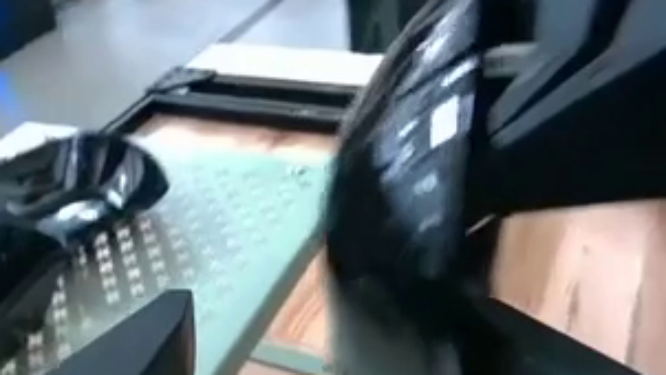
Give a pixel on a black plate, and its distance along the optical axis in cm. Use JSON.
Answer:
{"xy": [400, 281], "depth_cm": 10.0}

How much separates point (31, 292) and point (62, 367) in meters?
0.197

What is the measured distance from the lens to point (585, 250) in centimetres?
52.7

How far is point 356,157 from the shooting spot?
114mm

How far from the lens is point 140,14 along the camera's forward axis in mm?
3624

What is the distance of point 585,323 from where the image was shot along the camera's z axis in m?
0.466

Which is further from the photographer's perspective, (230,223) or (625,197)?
(230,223)

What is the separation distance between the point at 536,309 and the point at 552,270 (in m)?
0.044

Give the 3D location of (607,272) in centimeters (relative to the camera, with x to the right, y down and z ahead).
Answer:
(18.7, 5.9, 50.4)

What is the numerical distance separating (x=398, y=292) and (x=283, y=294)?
0.200m

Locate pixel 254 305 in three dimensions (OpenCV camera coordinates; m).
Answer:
(-0.031, 0.047, 0.281)

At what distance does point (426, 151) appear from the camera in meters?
0.103

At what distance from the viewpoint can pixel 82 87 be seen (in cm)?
294.1

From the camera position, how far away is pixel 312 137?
70.1cm

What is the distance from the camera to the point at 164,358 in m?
0.080

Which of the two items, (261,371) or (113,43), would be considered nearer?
(261,371)

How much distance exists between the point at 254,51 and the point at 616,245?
0.499 meters

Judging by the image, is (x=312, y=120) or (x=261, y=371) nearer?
(x=261, y=371)
